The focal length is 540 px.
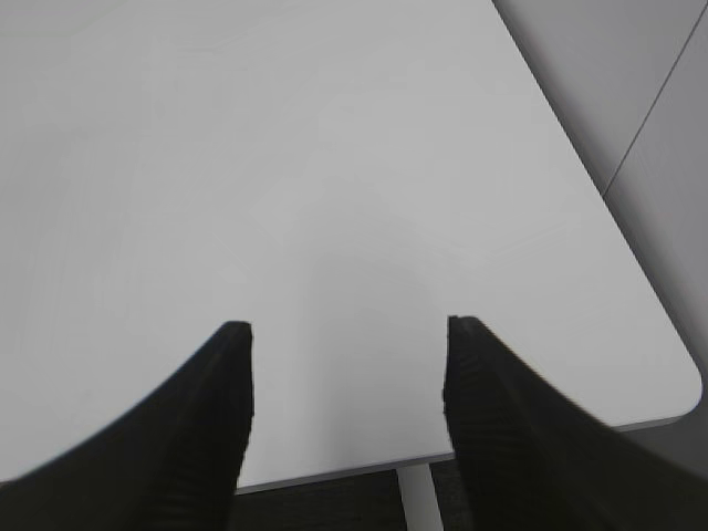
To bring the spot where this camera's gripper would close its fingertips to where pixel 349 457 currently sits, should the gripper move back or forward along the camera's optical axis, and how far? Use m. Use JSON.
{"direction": "forward", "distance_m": 0.218}

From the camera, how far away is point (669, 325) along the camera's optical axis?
38.4 cm

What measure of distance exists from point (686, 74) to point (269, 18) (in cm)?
43.5

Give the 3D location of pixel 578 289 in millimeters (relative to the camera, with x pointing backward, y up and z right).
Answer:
(-402, -32, 163)

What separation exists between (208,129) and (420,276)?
0.826 ft

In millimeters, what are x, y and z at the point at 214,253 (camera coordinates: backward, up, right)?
(-431, -7, -113)

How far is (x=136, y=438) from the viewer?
75 millimetres

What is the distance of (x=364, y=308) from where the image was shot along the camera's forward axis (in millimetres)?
400

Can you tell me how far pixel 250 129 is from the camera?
1.686ft

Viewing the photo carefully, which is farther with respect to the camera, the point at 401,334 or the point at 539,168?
the point at 539,168

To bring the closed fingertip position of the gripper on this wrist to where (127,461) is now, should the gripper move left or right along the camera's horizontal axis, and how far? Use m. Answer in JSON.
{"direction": "left", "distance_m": 0.028}

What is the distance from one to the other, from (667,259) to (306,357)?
0.918ft

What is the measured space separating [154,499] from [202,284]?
362mm

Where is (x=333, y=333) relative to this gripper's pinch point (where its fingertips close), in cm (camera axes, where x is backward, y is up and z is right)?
(-26.7, -3.8, -1.5)

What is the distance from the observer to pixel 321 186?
1.544ft

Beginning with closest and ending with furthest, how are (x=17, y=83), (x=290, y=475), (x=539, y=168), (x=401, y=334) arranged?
(x=290, y=475) → (x=401, y=334) → (x=539, y=168) → (x=17, y=83)

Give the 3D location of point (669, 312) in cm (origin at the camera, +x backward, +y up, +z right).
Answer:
(-40.7, -5.0, 23.3)

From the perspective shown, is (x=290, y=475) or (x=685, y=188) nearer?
(x=290, y=475)

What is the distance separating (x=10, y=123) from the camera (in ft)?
1.705

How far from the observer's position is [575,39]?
0.503 m

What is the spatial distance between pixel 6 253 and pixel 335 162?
0.905 feet

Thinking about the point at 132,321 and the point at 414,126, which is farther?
the point at 414,126

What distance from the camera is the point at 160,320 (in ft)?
1.301

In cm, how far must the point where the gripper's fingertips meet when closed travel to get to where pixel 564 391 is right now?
28.3

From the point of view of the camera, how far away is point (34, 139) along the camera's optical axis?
1.659 feet

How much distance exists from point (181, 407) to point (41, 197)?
457 mm

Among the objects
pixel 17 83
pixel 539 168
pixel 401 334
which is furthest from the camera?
pixel 17 83
